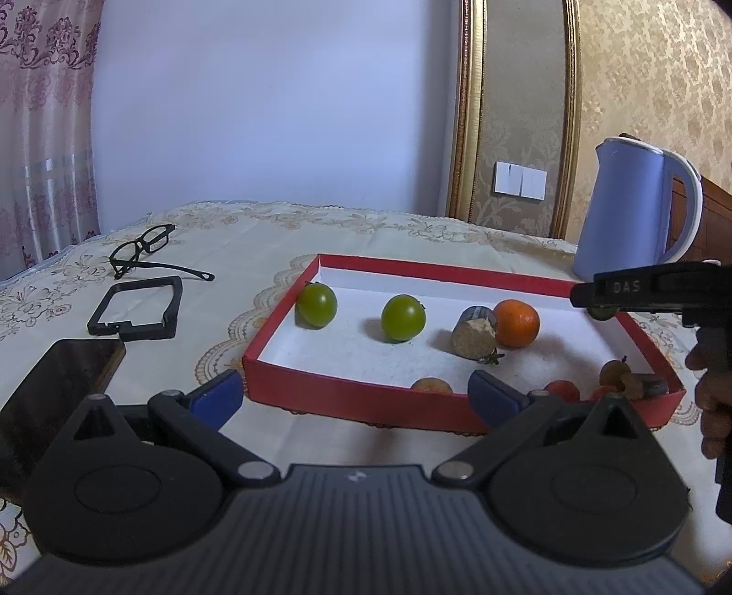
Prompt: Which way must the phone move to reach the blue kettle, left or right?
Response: right

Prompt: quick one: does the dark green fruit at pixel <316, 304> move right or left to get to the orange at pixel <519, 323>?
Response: right

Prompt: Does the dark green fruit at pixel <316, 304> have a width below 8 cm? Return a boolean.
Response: True

